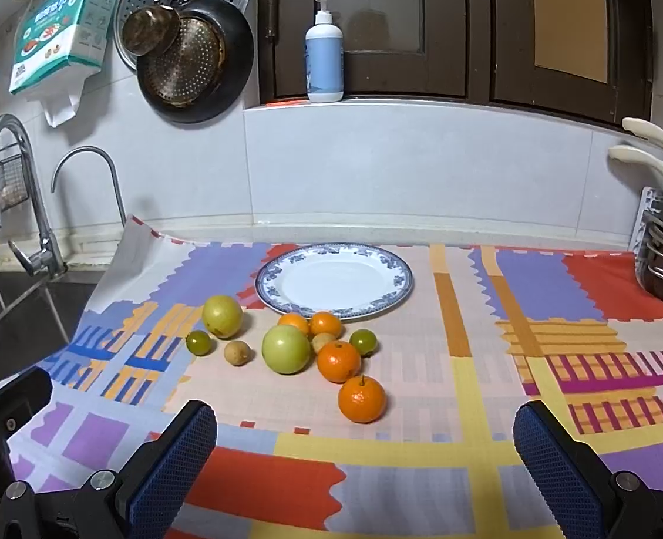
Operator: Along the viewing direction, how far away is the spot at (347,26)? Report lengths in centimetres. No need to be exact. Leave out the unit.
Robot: 54
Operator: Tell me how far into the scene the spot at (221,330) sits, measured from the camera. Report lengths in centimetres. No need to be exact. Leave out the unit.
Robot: 39
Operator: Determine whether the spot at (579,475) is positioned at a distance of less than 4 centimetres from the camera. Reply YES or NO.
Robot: NO
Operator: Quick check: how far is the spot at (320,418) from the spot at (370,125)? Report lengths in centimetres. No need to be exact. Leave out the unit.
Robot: 43
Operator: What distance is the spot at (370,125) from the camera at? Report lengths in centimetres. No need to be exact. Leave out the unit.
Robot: 54
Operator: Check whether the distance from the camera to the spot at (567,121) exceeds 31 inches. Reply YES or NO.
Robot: NO
